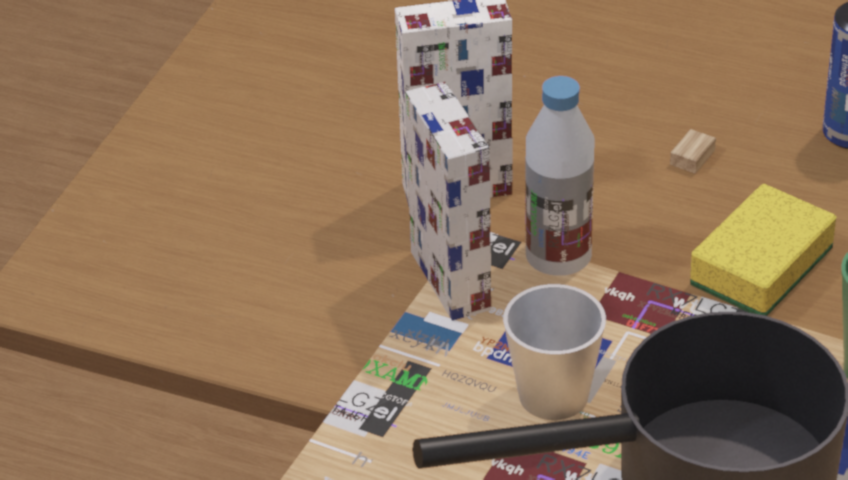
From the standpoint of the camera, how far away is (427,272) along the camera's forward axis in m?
2.008

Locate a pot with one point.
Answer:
(698, 408)

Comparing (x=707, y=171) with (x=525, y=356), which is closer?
(x=525, y=356)

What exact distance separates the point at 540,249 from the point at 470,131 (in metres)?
0.162

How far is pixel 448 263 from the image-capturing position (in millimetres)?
1938

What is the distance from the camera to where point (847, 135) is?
2118 mm

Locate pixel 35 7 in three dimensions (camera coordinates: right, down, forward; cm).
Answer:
(-63.4, -37.9, 387.0)

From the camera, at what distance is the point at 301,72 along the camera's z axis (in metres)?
2.242

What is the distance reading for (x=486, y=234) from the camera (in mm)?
1927

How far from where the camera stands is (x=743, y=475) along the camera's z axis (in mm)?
1711

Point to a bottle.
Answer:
(559, 182)

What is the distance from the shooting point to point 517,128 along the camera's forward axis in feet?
7.116

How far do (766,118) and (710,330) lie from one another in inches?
15.12

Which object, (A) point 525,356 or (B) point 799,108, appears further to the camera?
(B) point 799,108

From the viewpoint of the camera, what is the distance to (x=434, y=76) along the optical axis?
1.997 metres

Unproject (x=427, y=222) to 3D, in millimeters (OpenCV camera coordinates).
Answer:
(3, -15, 1966)

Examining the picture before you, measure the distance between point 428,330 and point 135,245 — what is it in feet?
0.917

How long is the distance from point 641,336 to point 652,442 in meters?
0.233

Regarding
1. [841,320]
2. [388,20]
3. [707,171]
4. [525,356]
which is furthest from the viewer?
[388,20]
